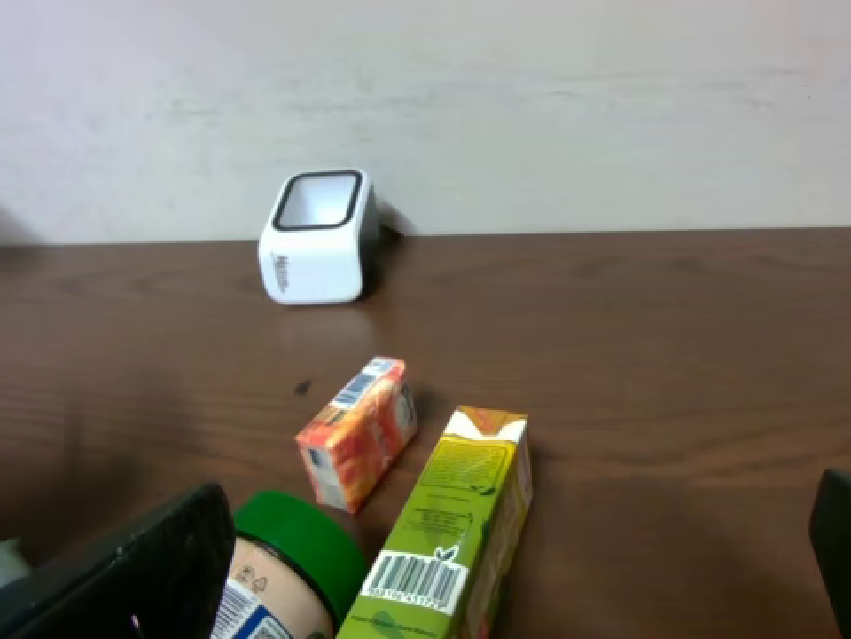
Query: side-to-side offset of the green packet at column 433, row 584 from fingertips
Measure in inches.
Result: Best guess: 1.1 inches left.
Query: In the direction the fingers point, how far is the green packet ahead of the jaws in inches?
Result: Approx. 2.9 inches.
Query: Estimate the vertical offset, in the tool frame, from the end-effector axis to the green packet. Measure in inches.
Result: The green packet is 3.9 inches down.
